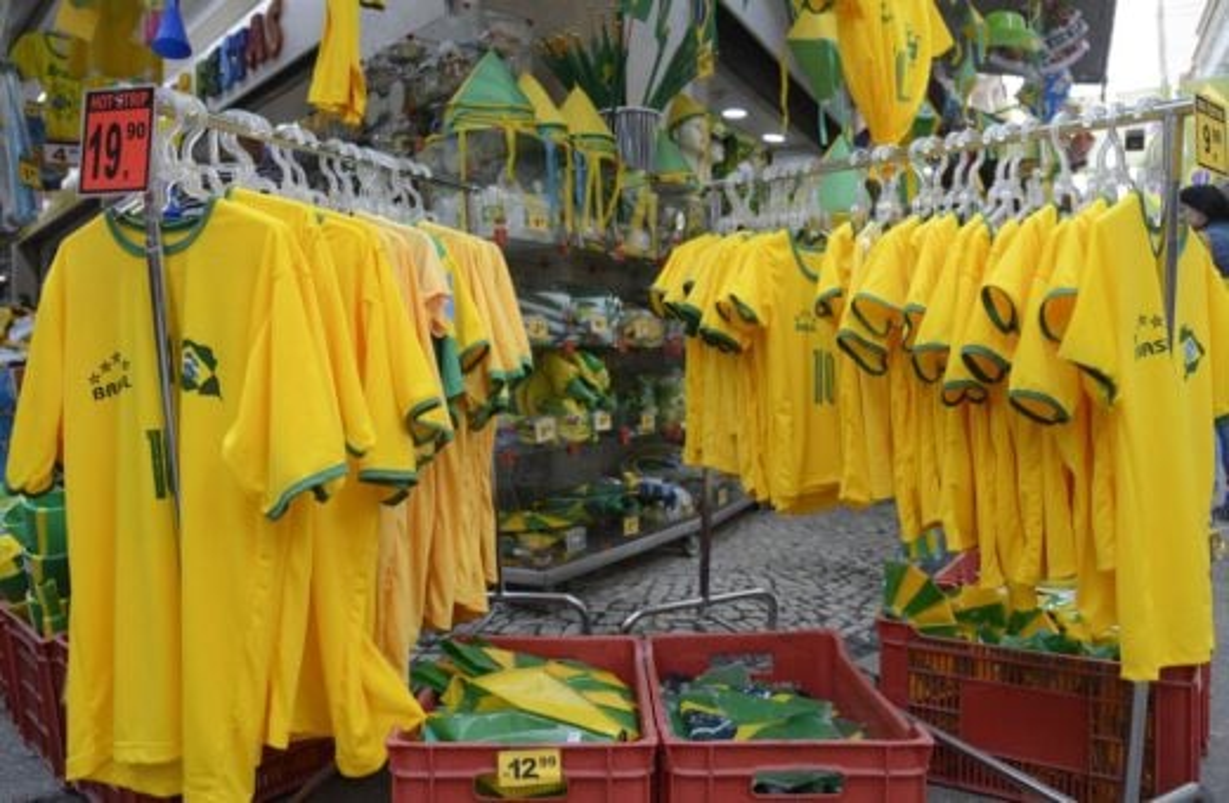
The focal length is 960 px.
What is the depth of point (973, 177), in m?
2.455
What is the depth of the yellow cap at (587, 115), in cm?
428.5
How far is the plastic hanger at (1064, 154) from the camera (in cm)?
224.4
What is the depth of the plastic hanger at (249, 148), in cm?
214.1
